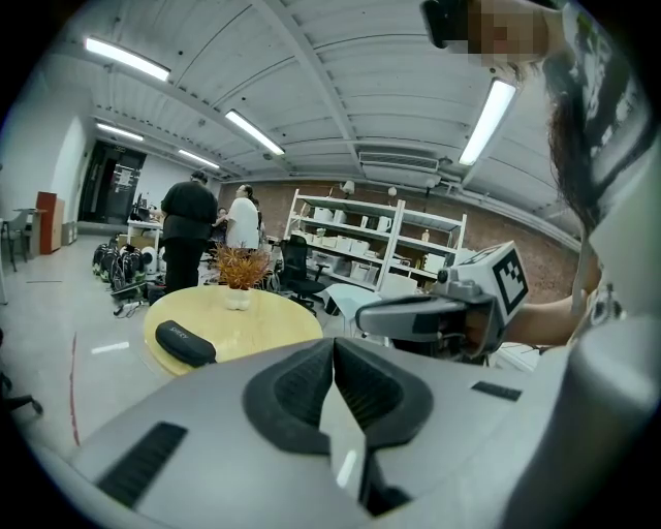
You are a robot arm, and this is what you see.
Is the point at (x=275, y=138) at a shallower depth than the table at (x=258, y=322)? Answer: no
